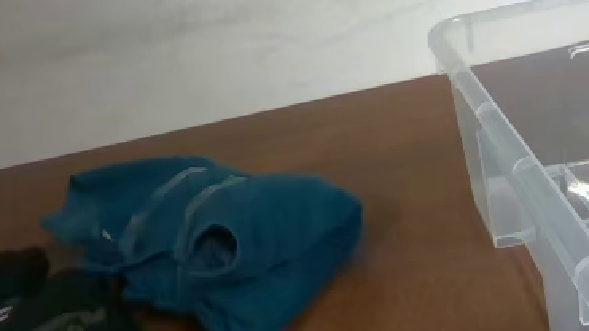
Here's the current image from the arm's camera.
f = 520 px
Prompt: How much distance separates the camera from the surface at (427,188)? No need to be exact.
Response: 420mm

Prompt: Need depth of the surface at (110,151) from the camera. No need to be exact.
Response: 651mm

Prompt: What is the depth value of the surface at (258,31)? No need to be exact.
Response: 590mm

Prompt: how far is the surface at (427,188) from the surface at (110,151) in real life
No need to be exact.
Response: 406mm

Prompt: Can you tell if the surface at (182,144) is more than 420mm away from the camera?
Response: yep

